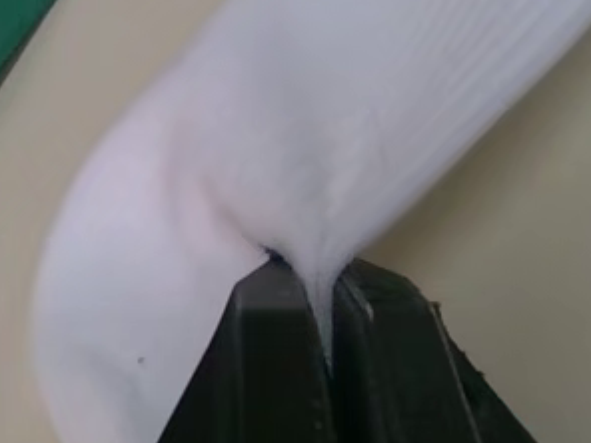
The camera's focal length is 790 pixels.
How distant is the point at (358, 328) from the point at (578, 292)?
(A) 8.7 cm
(B) 5.5 cm
B
What's the range from the camera to the point at (128, 38)?
(A) 17.8 cm
(B) 10.1 cm
(C) 3.2 cm
(D) 5.7 cm
A
Distance of the point at (100, 224) from the lens?
(A) 7.1 cm
(B) 4.2 cm
(C) 12.0 cm
C
